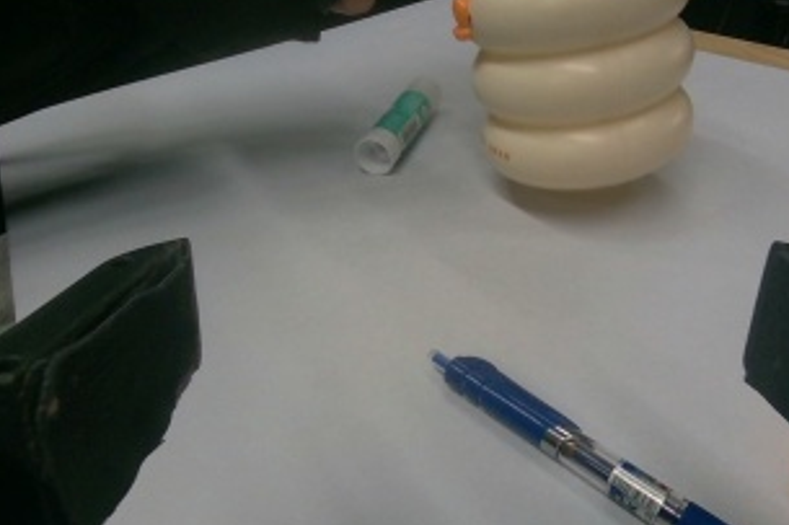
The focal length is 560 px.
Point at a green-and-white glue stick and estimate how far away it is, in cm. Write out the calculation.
Location: (399, 125)
Opposite edges: (384, 115), (415, 142)
Span in the image = √((415 − 384)² + (142 − 115)²) = 41 px
Actual span ≈ 2.6 cm
Distance = focal length × actual span / span in the image = 560 × 2.6 / 41 = 35.5 cm
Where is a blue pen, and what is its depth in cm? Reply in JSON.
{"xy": [565, 435], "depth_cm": 17.7}
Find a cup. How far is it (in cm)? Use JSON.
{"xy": [583, 63], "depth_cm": 23.1}
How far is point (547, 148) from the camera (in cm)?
25.4
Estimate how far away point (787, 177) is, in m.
0.297
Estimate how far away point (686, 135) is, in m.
0.259
